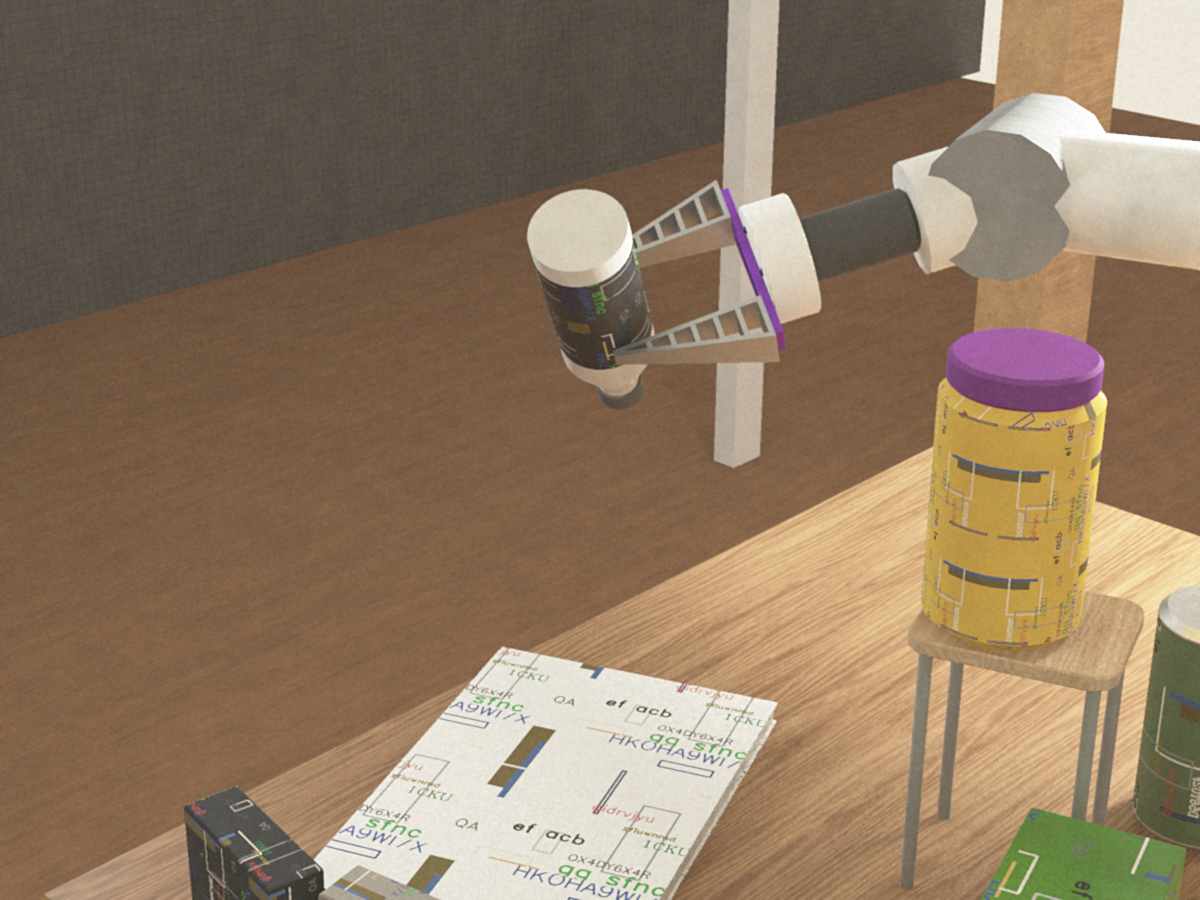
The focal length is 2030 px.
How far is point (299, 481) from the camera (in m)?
3.409
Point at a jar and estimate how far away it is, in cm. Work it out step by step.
Position in the image: (1013, 488)
Opposite edges: (994, 649), (1029, 329)
Apparent size = sqrt((1029 - 994)^2 + (649 - 329)^2) = 322 px
Actual size: about 14.5 cm
Depth = focal length * actual size / apparent size = 2030 * 14.5 / 322 = 91.4 cm
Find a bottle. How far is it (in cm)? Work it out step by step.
Position in the image: (592, 289)
Opposite edges: (550, 313), (643, 286)
Apparent size = sqrt((643 - 550)^2 + (313 - 286)^2) = 97 px
Actual size: about 5.8 cm
Depth = focal length * actual size / apparent size = 2030 * 5.8 / 97 = 121.4 cm
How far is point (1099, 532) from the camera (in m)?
1.353
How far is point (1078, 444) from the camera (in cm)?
87.9
